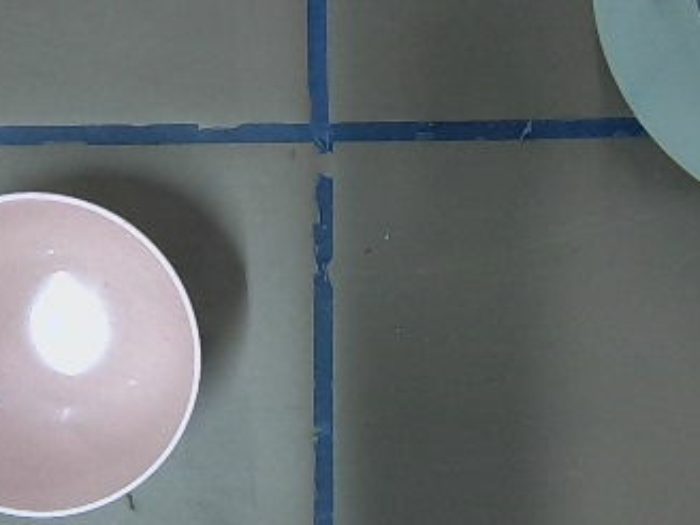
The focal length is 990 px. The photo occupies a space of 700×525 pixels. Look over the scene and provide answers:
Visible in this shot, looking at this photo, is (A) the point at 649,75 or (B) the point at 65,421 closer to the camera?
(A) the point at 649,75

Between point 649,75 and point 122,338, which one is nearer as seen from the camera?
point 649,75

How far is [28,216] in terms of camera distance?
454mm

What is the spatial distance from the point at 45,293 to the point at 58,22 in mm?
137

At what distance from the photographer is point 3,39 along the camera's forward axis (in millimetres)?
484

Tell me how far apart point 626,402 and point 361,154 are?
18.6cm

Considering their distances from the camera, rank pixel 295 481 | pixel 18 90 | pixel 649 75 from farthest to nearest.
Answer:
pixel 295 481
pixel 18 90
pixel 649 75

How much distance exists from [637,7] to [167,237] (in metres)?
0.246

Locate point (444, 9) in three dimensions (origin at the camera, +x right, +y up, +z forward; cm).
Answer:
(4.7, 12.6, 49.5)

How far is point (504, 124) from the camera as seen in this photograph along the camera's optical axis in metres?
0.503

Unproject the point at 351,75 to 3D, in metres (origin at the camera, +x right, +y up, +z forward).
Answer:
(0.000, 0.094, 0.497)

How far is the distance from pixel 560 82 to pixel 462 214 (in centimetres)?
8.2

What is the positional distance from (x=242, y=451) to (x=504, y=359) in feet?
0.472

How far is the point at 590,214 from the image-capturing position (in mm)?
512

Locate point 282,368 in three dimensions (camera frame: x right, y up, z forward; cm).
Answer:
(-3.5, -5.5, 51.3)

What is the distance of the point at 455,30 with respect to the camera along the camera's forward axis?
0.497m

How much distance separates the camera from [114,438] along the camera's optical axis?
478 mm

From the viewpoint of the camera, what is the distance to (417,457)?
523 millimetres

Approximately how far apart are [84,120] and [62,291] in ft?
0.288

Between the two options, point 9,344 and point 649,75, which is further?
point 9,344

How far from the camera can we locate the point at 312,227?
505mm

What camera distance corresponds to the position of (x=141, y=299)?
0.489 metres

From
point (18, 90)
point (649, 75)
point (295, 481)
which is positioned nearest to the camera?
point (649, 75)
